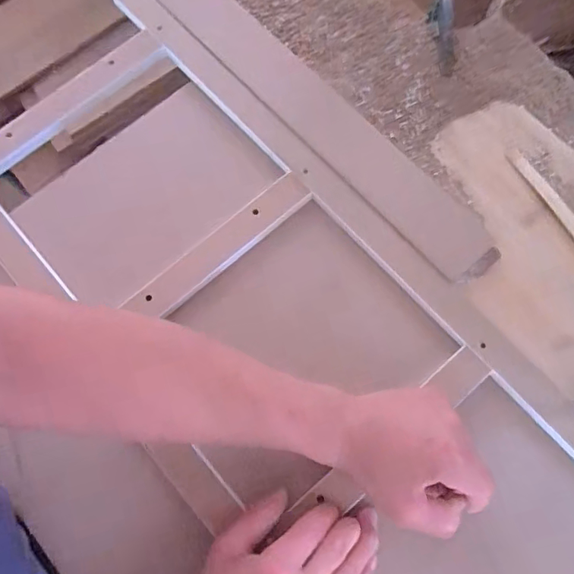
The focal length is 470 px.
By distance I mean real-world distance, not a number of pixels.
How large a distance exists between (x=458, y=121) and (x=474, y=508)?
1.190 ft

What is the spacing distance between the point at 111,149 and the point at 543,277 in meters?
0.432

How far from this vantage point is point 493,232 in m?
0.450

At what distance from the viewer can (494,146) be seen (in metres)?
0.480

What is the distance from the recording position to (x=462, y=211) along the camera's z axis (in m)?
0.451

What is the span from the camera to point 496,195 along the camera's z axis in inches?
18.35

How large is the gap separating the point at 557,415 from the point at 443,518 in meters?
0.147

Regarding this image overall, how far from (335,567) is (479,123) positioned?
0.429m

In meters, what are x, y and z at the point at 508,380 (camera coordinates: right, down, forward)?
(0.190, 0.081, 0.398)

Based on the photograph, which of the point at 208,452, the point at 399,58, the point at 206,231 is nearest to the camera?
the point at 208,452

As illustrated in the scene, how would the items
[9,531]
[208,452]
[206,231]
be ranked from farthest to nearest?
1. [206,231]
2. [208,452]
3. [9,531]

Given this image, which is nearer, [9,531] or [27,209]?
[9,531]

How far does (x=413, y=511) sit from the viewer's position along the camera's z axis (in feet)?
1.033

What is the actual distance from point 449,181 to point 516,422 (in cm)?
23.2

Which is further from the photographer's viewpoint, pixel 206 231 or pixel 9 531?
pixel 206 231

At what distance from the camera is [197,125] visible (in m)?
0.487

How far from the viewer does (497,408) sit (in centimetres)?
39.6

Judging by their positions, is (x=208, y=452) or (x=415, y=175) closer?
(x=208, y=452)

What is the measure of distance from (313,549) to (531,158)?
0.410 m

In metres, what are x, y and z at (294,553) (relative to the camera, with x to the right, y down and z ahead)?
(0.006, 0.190, 0.322)

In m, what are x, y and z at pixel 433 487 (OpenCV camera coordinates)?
(0.105, 0.144, 0.326)

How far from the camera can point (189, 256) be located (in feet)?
1.462

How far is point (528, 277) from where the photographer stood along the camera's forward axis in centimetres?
43.7
